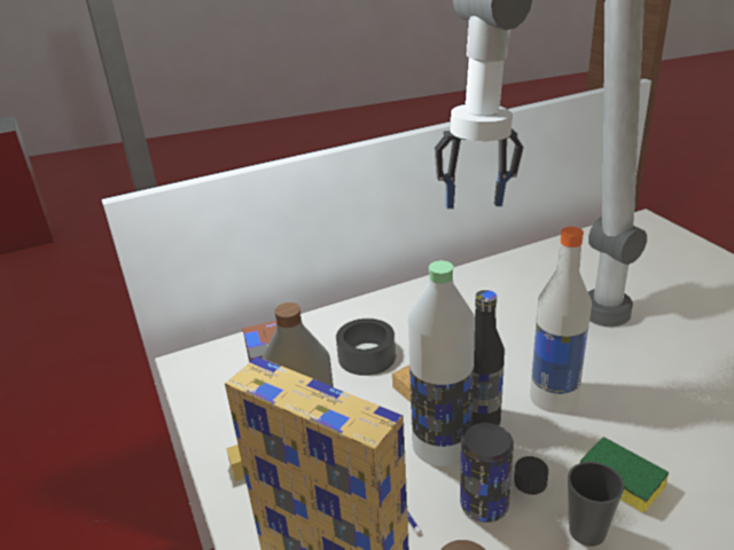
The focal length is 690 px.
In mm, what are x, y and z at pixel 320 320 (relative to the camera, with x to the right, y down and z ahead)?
(-89, 87, 1321)

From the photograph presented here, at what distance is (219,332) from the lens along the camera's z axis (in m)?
1.35

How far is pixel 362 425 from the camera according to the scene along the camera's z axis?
67.4 cm

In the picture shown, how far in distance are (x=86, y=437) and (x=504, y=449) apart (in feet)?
4.91

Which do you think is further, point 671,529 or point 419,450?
point 419,450

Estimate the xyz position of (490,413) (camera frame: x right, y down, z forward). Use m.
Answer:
(0.184, 0.206, 1.023)

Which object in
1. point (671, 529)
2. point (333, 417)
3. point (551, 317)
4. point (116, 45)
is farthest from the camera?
point (116, 45)

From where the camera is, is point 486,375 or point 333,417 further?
point 486,375

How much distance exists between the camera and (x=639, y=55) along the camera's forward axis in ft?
3.24

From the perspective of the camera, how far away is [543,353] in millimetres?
1026

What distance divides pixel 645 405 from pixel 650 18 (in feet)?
5.09

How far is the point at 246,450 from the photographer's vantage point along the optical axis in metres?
0.79

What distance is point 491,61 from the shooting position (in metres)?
0.85

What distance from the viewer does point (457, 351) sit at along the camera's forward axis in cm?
88.5

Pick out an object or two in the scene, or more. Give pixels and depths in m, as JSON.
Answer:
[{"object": "sponge", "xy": [633, 472], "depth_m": 0.925}, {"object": "can", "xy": [485, 472], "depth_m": 0.852}, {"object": "cup", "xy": [587, 512], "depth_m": 0.826}]

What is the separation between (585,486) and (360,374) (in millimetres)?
425

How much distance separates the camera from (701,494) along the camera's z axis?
3.029 feet

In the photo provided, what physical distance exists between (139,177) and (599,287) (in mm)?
1461
